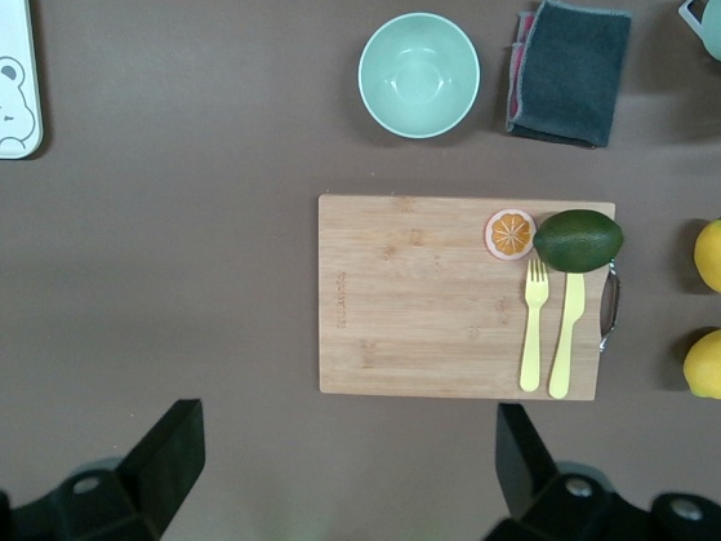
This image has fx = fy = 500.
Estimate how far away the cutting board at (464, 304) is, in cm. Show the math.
True span ≈ 23.6 cm
Opposite edges: (462, 397), (467, 199)
Apparent span = √((467 − 462)² + (397 − 199)²) = 198 px
Depth = focal length × true span / apparent span = 500 × 23.6 / 198 = 59.6 cm
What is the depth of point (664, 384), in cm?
59.8
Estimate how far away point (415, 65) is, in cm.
53.0
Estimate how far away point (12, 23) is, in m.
0.54
